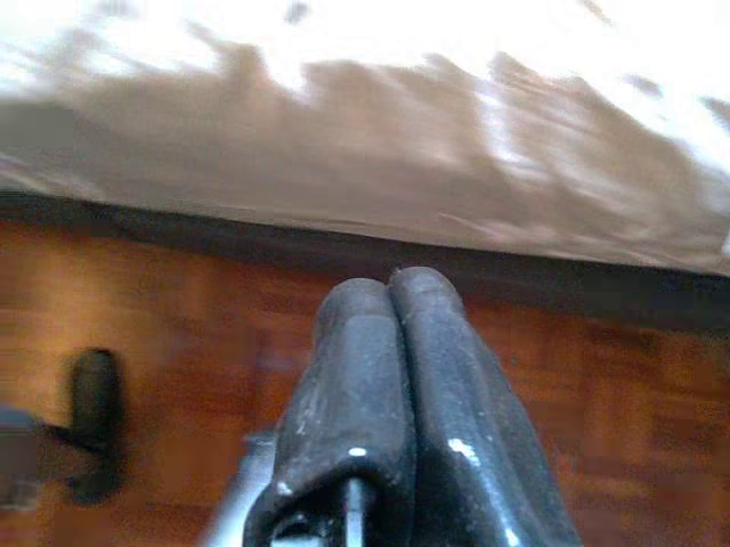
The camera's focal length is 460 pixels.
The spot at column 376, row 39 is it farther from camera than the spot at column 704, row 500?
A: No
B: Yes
A
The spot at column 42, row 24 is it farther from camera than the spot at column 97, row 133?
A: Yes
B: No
B
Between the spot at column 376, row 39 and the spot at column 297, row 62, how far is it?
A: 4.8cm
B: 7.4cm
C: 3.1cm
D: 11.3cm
A
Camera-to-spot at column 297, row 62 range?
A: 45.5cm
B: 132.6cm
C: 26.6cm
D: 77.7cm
C
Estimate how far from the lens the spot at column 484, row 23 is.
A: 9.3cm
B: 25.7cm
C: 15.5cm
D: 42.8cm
B
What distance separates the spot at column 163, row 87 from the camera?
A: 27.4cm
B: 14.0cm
A
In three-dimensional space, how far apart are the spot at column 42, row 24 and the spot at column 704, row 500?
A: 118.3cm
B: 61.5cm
A
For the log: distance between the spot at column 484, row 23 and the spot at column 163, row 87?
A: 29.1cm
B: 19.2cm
B
